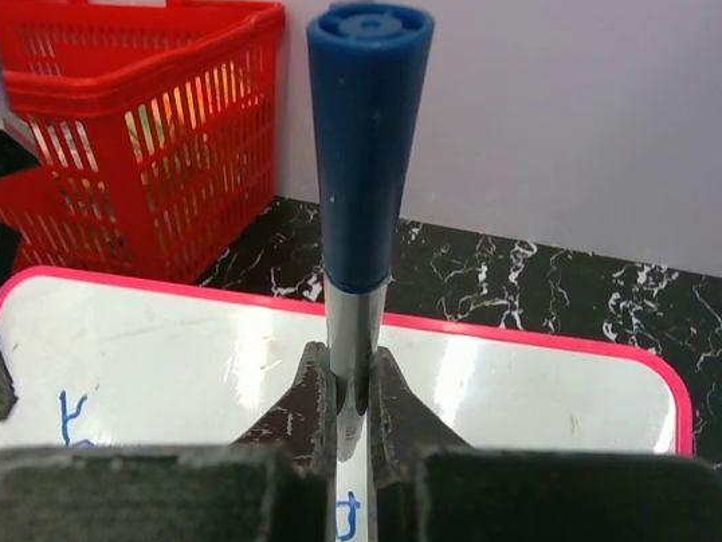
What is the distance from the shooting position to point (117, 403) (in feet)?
0.845

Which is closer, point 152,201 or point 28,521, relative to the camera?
point 28,521

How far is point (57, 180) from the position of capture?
44.2 cm

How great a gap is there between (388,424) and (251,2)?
0.615 meters

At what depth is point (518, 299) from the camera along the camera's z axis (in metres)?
0.545

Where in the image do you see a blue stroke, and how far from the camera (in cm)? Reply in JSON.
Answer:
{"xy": [352, 517], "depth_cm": 22.1}

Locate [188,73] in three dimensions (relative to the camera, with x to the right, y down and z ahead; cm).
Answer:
(-14.6, -16.7, 45.0)

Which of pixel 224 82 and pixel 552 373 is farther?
pixel 224 82

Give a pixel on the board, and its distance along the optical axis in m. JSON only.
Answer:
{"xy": [169, 357], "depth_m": 0.264}

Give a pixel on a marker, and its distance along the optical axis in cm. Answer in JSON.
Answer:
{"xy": [368, 141], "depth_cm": 5.8}

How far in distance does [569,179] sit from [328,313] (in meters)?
0.546

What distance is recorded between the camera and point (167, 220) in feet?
1.616

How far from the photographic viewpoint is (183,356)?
26.3 cm

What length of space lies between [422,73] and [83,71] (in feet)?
2.622

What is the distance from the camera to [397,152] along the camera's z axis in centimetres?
6.1

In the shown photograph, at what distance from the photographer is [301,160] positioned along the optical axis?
2.272 ft

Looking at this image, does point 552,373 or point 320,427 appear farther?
point 552,373

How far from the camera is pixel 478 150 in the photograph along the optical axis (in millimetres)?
600

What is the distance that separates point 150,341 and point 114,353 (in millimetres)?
20

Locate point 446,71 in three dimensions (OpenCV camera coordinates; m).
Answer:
(0.091, -0.211, 0.566)
